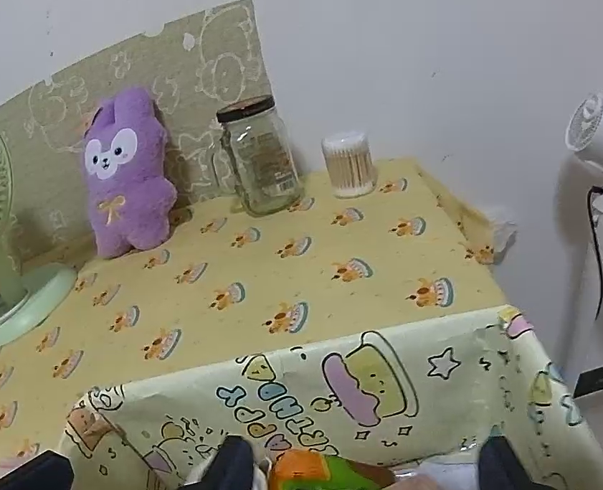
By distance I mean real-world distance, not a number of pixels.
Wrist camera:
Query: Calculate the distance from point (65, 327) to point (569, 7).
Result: 81.6 cm
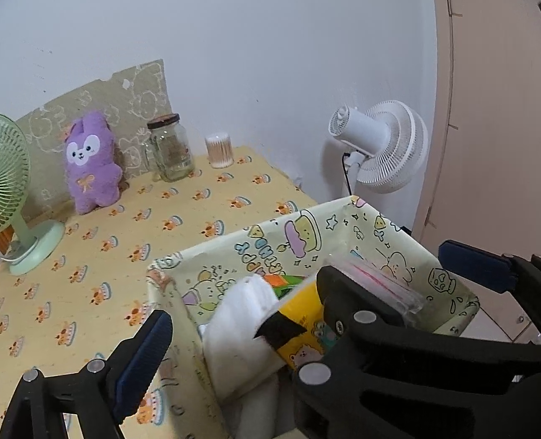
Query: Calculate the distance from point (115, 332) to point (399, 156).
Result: 69.5 cm
